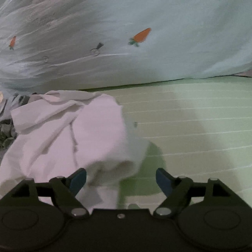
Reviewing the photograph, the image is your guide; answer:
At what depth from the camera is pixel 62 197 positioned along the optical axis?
0.207 feet

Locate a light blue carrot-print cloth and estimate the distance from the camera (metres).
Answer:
(119, 44), 0.369 metres

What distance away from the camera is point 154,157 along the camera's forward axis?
25.2 centimetres

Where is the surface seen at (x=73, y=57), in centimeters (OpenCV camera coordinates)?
(-17.0, -22.7, 41.0)

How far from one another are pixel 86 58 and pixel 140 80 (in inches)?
7.47

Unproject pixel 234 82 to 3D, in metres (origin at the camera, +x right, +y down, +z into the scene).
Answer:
(0.420, -0.175, 0.424)

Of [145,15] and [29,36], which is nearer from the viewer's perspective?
[145,15]

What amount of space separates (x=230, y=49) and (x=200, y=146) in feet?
1.298

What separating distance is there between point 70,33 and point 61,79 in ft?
0.639

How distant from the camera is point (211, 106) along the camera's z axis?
33.8 cm

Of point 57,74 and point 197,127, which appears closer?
point 197,127

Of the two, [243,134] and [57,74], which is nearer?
[243,134]

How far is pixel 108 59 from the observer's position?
1.337 feet

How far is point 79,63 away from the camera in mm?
428

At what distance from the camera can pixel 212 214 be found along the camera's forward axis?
4.5cm

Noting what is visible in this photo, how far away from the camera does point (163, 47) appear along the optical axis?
1.221 feet

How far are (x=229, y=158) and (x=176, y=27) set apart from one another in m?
0.359

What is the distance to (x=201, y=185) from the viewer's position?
78 millimetres
